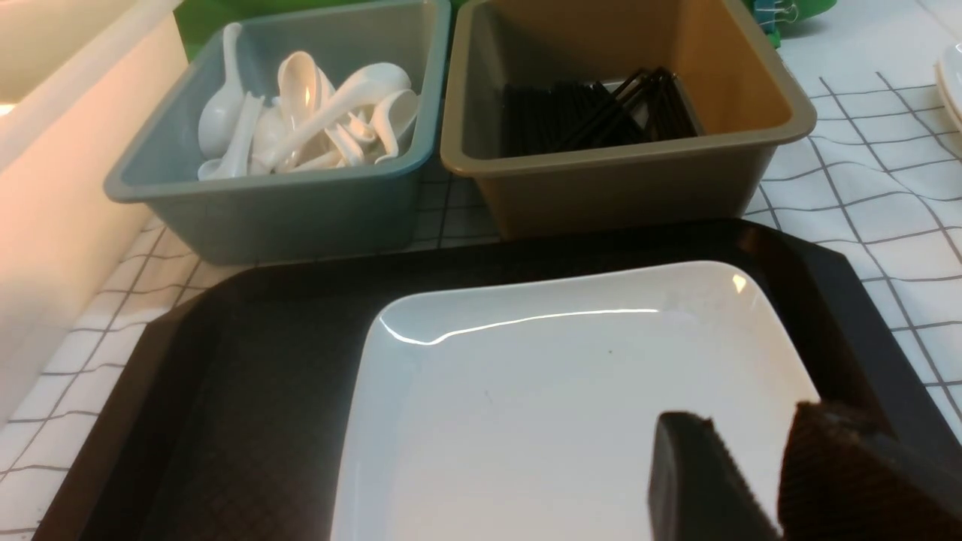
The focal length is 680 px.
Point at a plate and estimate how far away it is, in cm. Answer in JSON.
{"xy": [522, 376], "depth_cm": 41.5}
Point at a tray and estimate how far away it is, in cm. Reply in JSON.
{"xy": [208, 463], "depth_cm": 40.0}
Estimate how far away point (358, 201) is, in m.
0.47
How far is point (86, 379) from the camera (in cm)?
46.2
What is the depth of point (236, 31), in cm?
68.1
